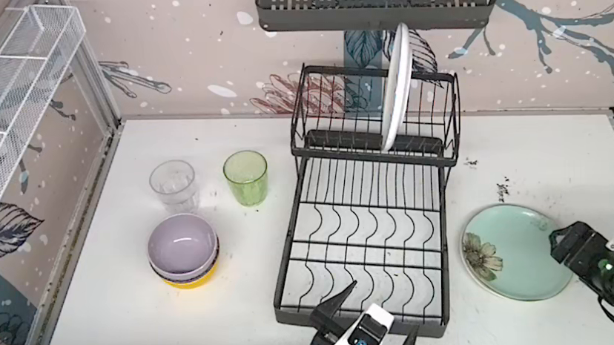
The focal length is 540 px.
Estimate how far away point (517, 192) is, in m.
1.102
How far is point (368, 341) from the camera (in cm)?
56.8
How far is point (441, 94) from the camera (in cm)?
94.5
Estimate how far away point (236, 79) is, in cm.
120.7
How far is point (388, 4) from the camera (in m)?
1.076
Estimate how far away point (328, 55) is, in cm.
115.1
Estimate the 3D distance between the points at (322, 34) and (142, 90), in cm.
43.4
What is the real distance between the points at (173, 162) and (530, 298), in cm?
69.5
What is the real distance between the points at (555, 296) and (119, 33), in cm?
97.5
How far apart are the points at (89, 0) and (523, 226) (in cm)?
96.4
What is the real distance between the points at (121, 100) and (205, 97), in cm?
19.4
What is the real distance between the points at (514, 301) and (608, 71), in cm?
59.7
